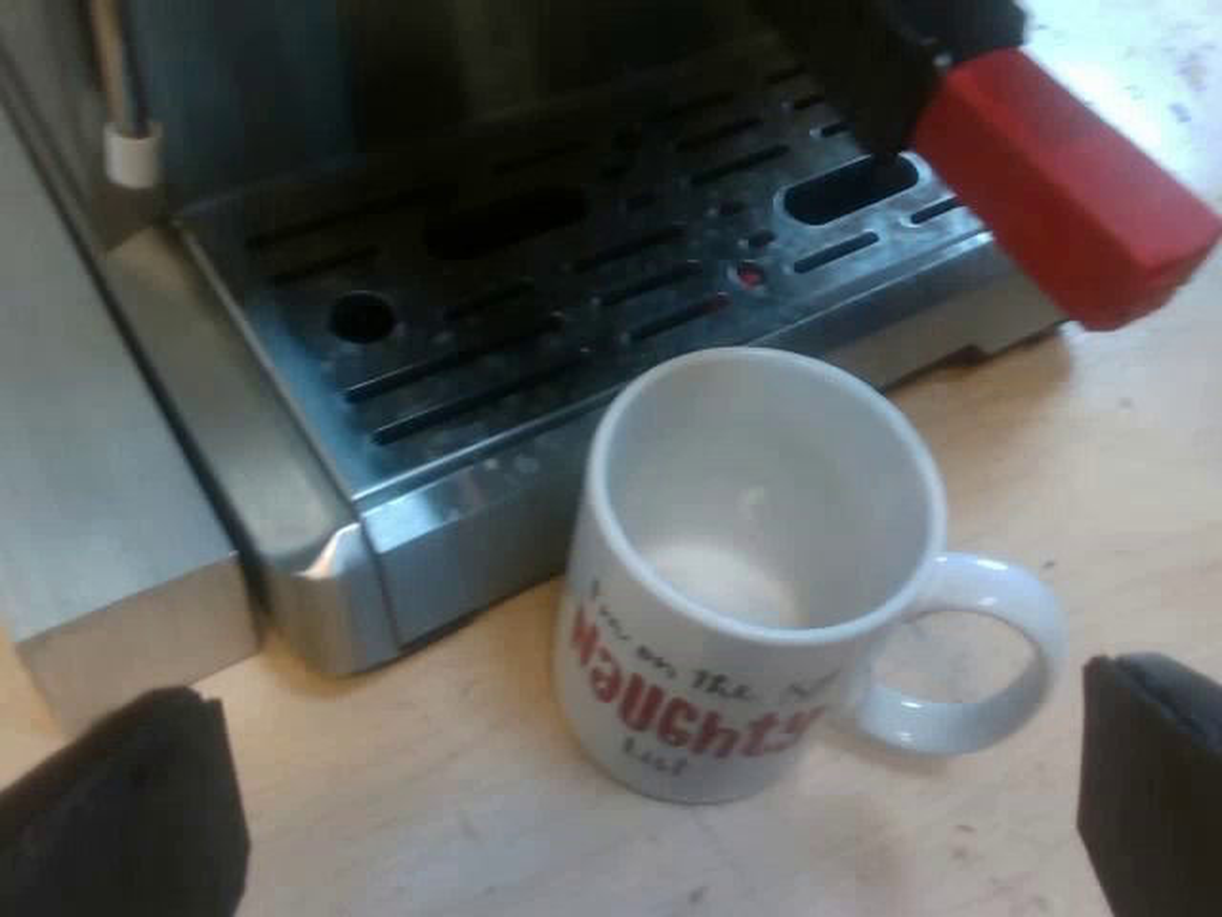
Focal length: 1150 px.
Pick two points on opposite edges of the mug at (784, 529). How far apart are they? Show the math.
True size ≈ 8.8 cm
Edge pixels: (747, 349), (822, 714)
Size in the image = sqrt((822 - 747)^2 + (714 - 349)^2) = 373 px
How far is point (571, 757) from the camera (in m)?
0.311
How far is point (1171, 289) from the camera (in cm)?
17.1
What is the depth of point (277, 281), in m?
0.319
